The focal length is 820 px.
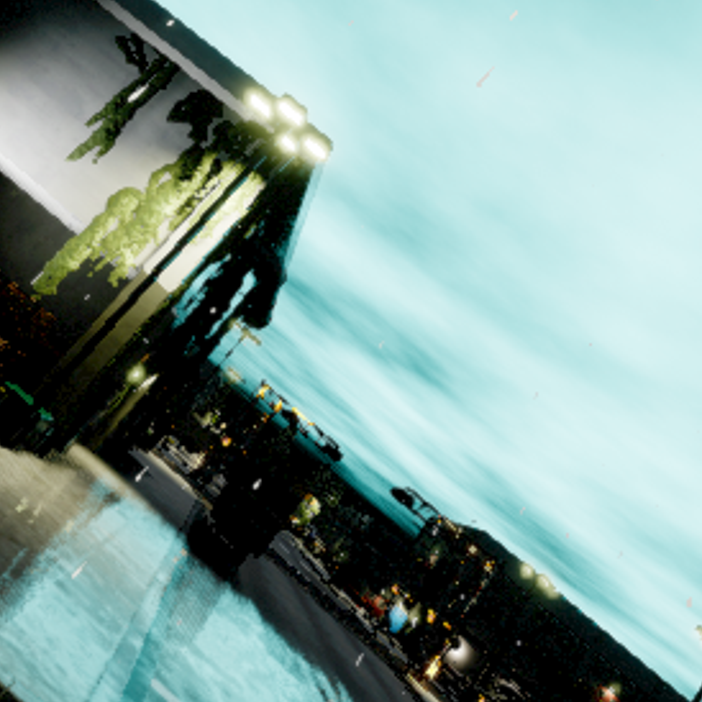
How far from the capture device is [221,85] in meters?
20.7

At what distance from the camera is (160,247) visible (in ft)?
68.9

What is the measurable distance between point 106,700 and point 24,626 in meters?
1.23

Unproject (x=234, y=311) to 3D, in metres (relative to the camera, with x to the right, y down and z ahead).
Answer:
(-5.97, -2.36, 40.64)

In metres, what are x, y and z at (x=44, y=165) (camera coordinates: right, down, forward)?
(-8.20, -5.04, 20.74)

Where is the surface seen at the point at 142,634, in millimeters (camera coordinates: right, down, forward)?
(-3310, 4168, 13529)

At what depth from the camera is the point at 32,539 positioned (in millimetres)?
13293

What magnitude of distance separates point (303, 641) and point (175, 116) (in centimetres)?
1964

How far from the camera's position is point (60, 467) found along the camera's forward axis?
2130 centimetres

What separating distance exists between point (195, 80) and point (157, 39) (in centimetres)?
152

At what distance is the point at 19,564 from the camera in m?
11.6

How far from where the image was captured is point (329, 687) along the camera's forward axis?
26.7 m

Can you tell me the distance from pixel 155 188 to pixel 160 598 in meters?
10.1

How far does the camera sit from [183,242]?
18.7 meters

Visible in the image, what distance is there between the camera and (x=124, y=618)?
13585 mm

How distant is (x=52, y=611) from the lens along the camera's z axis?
11.1 meters

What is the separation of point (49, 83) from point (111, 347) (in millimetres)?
7545

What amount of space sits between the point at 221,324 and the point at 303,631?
1423 cm
